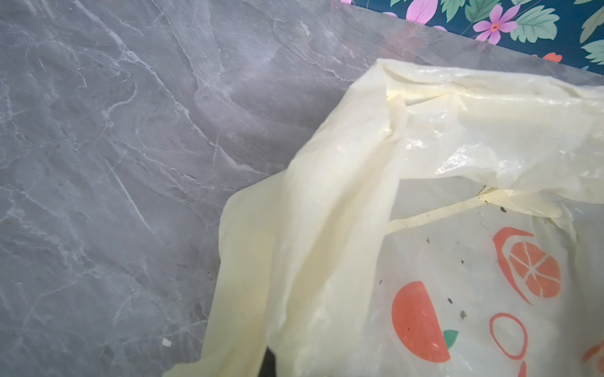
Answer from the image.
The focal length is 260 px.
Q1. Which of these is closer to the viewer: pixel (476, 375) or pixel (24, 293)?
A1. Pixel (24, 293)

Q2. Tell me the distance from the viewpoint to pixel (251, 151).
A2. 0.22 m

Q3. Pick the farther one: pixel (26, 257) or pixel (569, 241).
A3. Pixel (569, 241)

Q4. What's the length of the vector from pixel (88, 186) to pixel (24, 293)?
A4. 0.07 m

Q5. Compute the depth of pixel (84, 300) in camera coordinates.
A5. 0.15 m

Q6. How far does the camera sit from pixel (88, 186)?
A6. 0.18 m

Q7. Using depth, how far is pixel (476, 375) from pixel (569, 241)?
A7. 0.16 m

